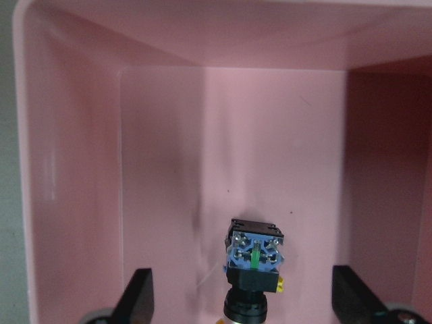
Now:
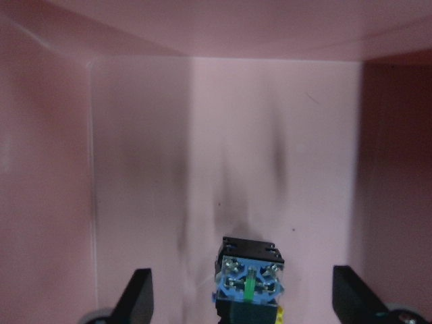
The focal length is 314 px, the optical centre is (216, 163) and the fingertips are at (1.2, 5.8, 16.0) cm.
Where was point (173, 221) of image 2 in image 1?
[188, 205]
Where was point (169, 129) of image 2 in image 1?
[185, 129]
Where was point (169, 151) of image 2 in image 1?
[185, 147]
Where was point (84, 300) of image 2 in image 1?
[112, 275]
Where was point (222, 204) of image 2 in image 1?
[231, 191]
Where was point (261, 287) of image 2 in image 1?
[265, 257]
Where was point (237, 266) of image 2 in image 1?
[245, 240]
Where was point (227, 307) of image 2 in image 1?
[237, 275]
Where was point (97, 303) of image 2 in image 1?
[123, 277]
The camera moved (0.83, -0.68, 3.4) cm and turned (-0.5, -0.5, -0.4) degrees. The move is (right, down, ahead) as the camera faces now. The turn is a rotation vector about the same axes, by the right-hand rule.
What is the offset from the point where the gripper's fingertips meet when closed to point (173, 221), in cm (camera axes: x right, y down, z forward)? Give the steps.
Same point in image 1: (188, 205)
Lens distortion: small
Corrected for the turn = (188, 205) rotated by (0.5, 0.5, 0.4) degrees = (191, 202)
Parallax in y = 202 - 221 = -19 px
Pixels from centre = 202 - 163 = 39 px
Depth = (focal length · move down - pixels from centre · move ahead) / parallax = (314 · (-0.68) - 39 · 3.4) / (-19) = (-213.52 - 132.6) / (-19) = -346.12 / (-19) = 18.2 cm
Right of the camera = (x - centre x) · depth / focal length = (173 - 216) · 18.2 / 314 = -2.5 cm
Down from the camera = (y - centre y) · depth / focal length = (221 - 163) · 18.2 / 314 = 3.4 cm
Offset = (right, down, depth) - fingertips = (-2.5, 3.4, 18.2) - (1.2, 5.8, 16.0) = (-3.7, -2.4, 2.2) cm
If I closed now, would that point be between the fingertips? no
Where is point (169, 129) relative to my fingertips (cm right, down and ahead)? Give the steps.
Same point in image 1: (185, 129)
Lens distortion: small
Corrected for the turn = (185, 129) rotated by (0.5, 0.5, 0.4) degrees = (188, 126)
Parallax in x = 188 - 169 = 19 px
Pixels from centre = 188 - 216 = -28 px
Depth = (focal length · move right - pixels from centre · move ahead) / parallax = (314 · 0.83 - (-28) · 3.4) / 19 = (260.62 - (-95.2)) / 19 = 355.82 / 19 = 18.7 cm
Right of the camera = (x - centre x) · depth / focal length = (169 - 216) · 18.7 / 314 = -2.8 cm
Down from the camera = (y - centre y) · depth / focal length = (129 - 163) · 18.7 / 314 = -2.0 cm
Offset = (right, down, depth) - fingertips = (-2.8, -2.0, 18.7) - (1.2, 5.8, 16.0) = (-4.0, -7.8, 2.7) cm
If I closed now, would that point be between the fingertips? no
